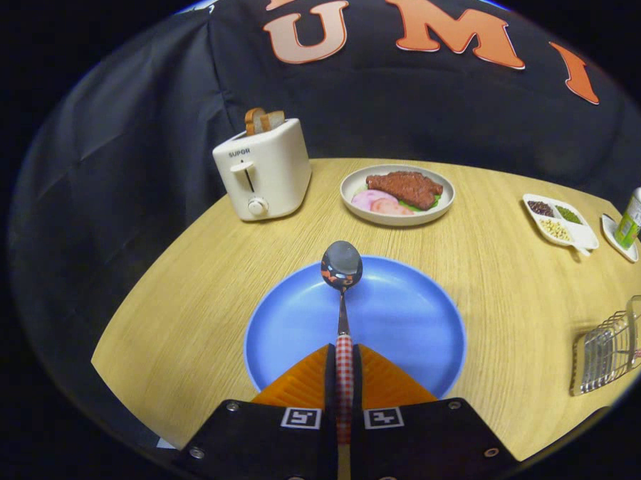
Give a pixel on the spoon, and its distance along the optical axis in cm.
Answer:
(342,286), 20.0 cm

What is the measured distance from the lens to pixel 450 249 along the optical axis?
289 millimetres

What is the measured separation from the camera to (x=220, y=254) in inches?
14.68

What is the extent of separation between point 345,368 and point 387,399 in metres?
0.042

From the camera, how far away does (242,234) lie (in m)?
0.409

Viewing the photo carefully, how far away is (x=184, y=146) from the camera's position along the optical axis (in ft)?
2.229

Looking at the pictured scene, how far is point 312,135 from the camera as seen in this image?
71.7 cm

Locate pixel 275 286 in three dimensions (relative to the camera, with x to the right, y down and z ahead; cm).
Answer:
(-4.9, 5.8, 24.6)

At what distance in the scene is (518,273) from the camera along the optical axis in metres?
0.221

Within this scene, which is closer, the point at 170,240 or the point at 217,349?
the point at 217,349

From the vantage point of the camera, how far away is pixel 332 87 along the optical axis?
0.555m

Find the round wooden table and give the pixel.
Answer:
[198,299]

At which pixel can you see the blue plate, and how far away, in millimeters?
[411, 321], 209 millimeters

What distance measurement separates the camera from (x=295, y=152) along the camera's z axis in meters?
0.399

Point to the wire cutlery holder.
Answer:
[610,347]

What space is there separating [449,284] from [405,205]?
0.190 m

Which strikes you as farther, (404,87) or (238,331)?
(404,87)

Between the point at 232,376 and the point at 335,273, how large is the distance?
172mm

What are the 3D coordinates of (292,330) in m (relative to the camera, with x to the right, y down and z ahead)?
(-0.032, 0.108, 0.227)

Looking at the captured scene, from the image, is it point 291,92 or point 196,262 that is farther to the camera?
point 291,92

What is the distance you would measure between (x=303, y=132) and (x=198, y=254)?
581 millimetres
